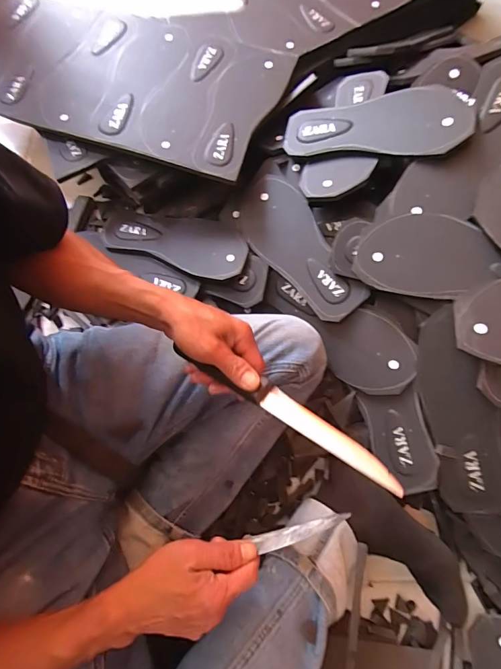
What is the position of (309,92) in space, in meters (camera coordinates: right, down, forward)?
(0.095, -0.391, 0.603)

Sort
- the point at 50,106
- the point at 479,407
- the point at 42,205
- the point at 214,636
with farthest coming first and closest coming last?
the point at 50,106
the point at 479,407
the point at 214,636
the point at 42,205

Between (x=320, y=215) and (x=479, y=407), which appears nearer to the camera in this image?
(x=479, y=407)

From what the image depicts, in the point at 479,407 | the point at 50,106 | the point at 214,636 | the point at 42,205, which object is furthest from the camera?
the point at 50,106

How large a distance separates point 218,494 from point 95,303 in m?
0.292

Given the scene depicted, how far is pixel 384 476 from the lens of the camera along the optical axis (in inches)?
11.78

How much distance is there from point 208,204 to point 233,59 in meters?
0.234

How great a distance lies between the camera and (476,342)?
409 millimetres

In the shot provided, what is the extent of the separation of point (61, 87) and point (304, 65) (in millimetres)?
396

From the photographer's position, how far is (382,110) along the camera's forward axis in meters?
0.519

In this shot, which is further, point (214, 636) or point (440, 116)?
point (440, 116)

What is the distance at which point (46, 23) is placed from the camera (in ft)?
2.170

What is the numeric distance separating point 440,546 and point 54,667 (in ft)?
1.339

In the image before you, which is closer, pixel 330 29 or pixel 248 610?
pixel 248 610

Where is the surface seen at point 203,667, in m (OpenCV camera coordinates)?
(-0.045, 0.317, 0.364)

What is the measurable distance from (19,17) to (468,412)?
961 mm

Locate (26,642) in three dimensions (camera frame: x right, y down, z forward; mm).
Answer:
(-177, 243, 304)

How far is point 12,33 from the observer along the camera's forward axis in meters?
0.664

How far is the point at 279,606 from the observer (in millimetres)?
390

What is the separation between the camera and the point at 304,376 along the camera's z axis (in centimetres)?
47.5

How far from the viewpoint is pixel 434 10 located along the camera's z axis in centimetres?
69.0

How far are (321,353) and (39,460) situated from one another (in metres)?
0.342

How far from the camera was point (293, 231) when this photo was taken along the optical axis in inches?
22.89
